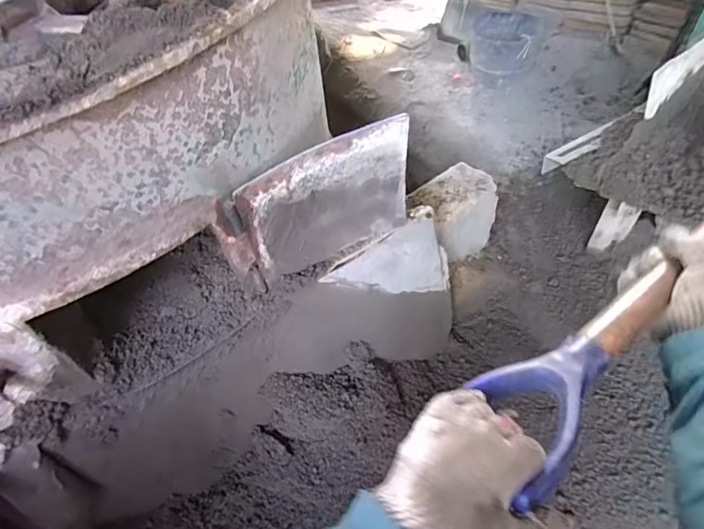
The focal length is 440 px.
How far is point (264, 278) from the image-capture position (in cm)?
98.5

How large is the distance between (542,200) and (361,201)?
958 millimetres

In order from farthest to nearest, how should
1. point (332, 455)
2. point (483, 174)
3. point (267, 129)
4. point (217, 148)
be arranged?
1. point (483, 174)
2. point (332, 455)
3. point (267, 129)
4. point (217, 148)

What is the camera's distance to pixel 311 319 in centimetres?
112.0

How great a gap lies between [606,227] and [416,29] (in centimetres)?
154.5

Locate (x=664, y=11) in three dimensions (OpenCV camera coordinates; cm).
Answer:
(120.4, -97.4, 173.9)

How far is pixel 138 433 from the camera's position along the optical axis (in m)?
0.97

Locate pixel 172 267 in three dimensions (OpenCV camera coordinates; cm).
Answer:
(-41.0, 0.6, 100.7)

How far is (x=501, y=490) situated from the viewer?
0.34 m

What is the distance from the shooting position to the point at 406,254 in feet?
3.94

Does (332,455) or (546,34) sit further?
(546,34)

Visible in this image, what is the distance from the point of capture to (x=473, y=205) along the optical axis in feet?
4.55

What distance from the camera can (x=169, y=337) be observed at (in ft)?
3.08

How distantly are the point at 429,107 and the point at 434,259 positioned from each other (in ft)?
3.46

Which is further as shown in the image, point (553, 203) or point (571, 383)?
point (553, 203)

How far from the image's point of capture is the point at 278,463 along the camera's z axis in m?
1.16

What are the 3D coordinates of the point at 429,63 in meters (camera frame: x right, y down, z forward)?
(0.384, -1.002, 2.226)

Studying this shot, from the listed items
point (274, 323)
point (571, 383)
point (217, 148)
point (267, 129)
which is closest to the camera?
point (571, 383)

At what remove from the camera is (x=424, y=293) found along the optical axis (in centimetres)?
130.5

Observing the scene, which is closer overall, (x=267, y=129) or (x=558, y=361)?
(x=558, y=361)

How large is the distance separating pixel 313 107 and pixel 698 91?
778 mm

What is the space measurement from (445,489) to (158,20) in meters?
0.90

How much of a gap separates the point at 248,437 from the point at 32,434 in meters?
0.48
